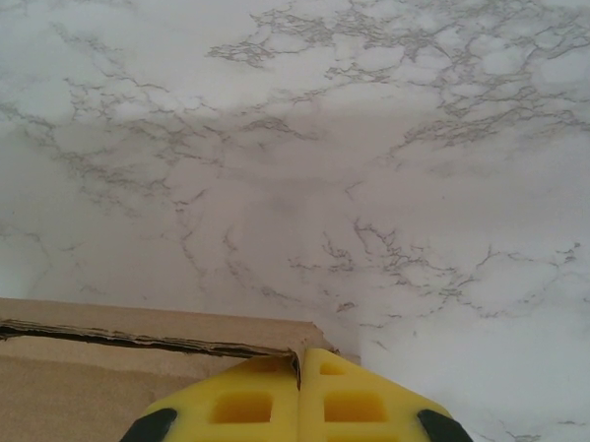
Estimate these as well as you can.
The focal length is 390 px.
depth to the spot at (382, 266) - 275 mm.
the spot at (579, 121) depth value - 275 mm.
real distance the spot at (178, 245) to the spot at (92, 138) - 146 mm.
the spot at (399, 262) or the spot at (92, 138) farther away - The spot at (92, 138).
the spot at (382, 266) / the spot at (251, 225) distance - 104 mm.
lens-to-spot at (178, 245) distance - 312 mm.
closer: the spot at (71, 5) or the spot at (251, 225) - The spot at (251, 225).
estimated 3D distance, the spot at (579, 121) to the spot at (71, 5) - 498 mm.
